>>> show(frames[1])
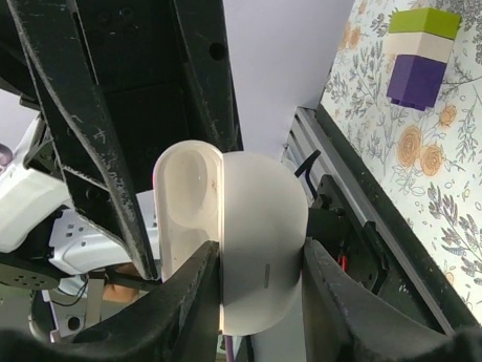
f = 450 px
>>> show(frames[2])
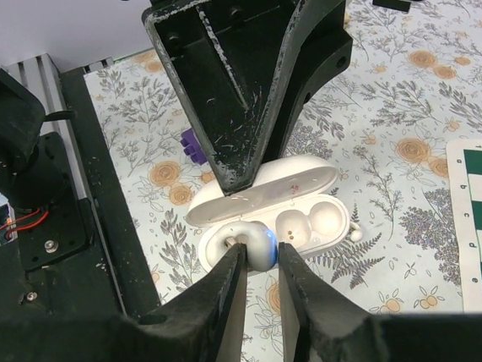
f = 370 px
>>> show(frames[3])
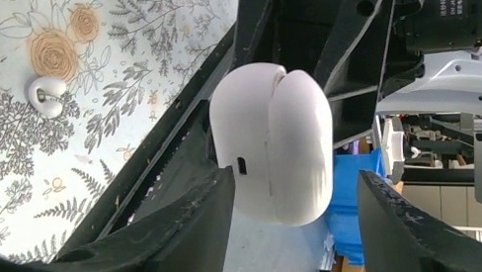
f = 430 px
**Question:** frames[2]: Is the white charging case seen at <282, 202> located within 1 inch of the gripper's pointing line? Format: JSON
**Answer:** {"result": true}

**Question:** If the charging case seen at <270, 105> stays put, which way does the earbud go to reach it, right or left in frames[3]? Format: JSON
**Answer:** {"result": "right"}

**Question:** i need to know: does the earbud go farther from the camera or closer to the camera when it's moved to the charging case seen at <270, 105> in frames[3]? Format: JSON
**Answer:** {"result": "closer"}

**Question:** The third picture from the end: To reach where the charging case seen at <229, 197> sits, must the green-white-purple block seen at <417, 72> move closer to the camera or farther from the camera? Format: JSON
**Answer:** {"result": "closer"}

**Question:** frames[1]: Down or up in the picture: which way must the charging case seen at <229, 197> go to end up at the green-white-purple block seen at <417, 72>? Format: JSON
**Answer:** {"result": "up"}

